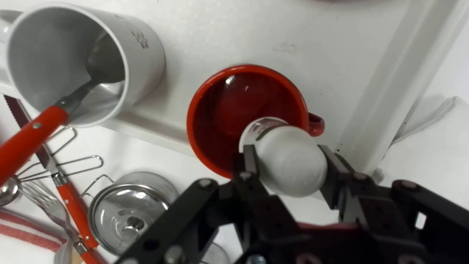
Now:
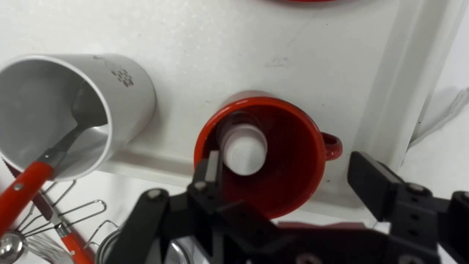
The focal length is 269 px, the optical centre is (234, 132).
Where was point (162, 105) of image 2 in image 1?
[170, 73]
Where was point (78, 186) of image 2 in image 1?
[78, 140]
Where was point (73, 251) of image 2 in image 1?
[67, 200]
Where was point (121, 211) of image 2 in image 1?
[117, 168]
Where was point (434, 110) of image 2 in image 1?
[420, 114]
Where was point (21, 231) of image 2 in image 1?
[17, 175]
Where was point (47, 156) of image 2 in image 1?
[63, 102]
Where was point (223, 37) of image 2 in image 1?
[237, 16]
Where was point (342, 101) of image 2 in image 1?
[339, 93]
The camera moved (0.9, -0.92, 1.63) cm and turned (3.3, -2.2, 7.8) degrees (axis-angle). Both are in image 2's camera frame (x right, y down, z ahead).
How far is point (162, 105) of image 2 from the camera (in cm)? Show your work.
Match in image 1: (170, 73)
Lens distortion: small
Without the rotation = (170, 73) rotated by (-3.3, 2.2, -7.8) degrees = (175, 98)
Disparity in x = 175 − 162 = 13 px
Pixels from centre = 175 − 234 = -59 px
Depth = (focal length × move right − pixels from centre × move ahead) / disparity = (269 × 0.9 − (-59) × 1.63) / 13 = (242.1 − (-96.17)) / 13 = 338.27 / 13 = 26.0 cm
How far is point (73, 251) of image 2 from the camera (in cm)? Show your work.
Match in image 1: (67, 200)
Lens distortion: small
Without the rotation = (67, 200) rotated by (-3.3, 2.2, -7.8) degrees = (90, 236)
Disparity in x = 90 − 73 = 17 px
Pixels from centre = 90 − 234 = -144 px
Depth = (focal length × move right − pixels from centre × move ahead) / disparity = (269 × 0.9 − (-144) × 1.63) / 17 = (242.1 − (-234.72)) / 17 = 476.82 / 17 = 28.0 cm
